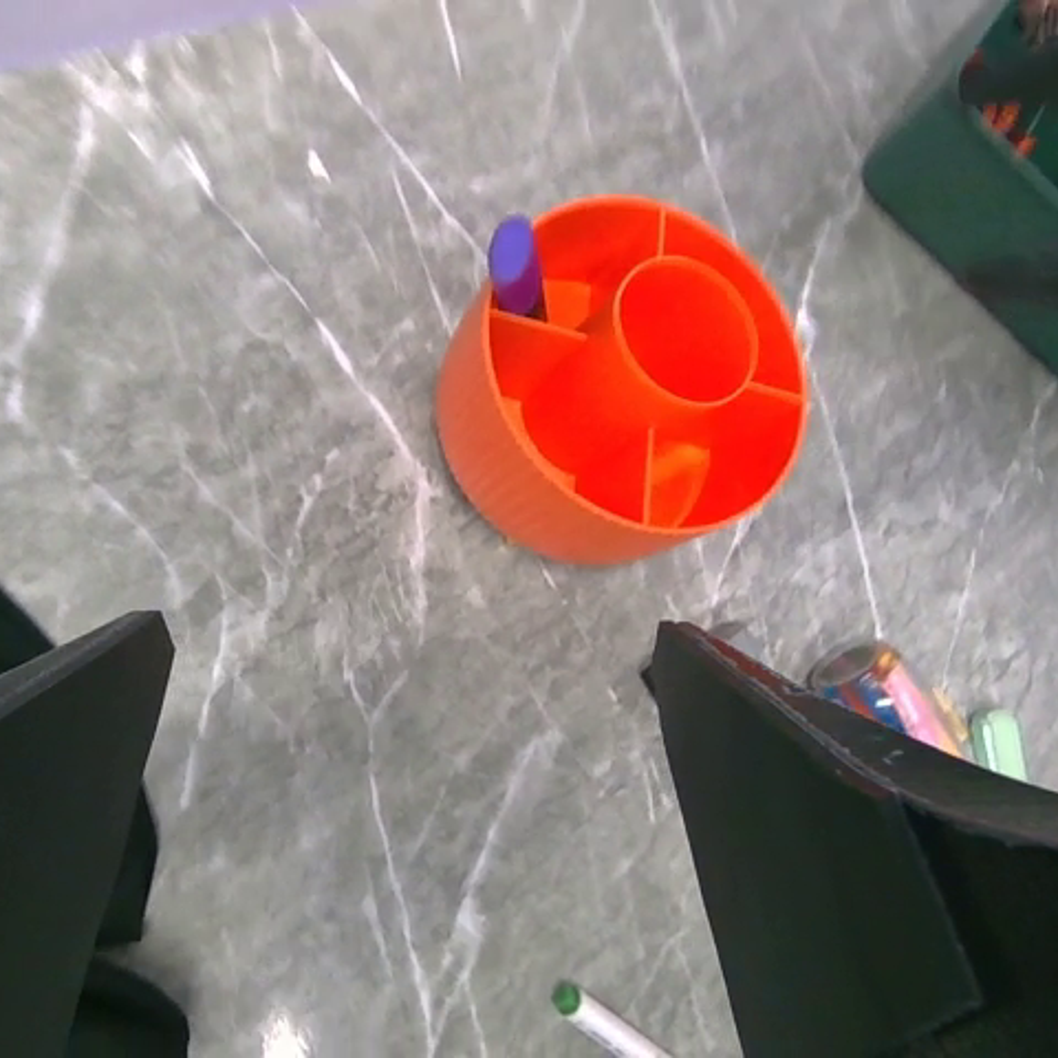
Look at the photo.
From where the picture was taken, the holder near (512, 463) is about 33.7 cm away.
Measured in 3D, the distance from the green-tipped white pen near (600, 1019) to the holder near (512, 463) is 24.2 cm.
Seen from the camera, the green-tipped white pen near (600, 1019) lies at a depth of 36.8 cm.
From the image, the width of the holder near (512, 463) is estimated at 16.2 cm.
